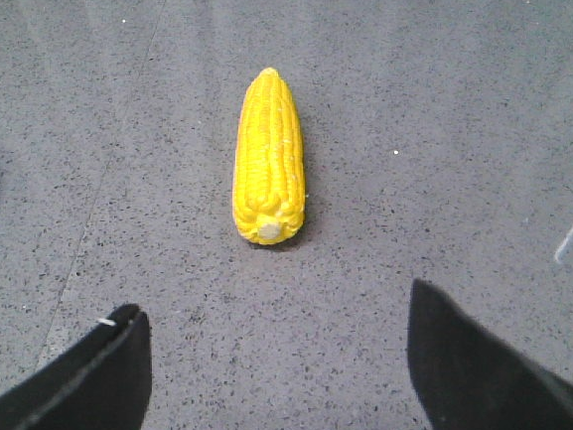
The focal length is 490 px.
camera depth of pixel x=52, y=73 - 17.4 in
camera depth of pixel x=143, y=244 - 12.8 in
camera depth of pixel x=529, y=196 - 14.5 in
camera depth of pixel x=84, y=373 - 3.2 in
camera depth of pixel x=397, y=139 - 15.8 in
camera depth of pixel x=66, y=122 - 15.7 in
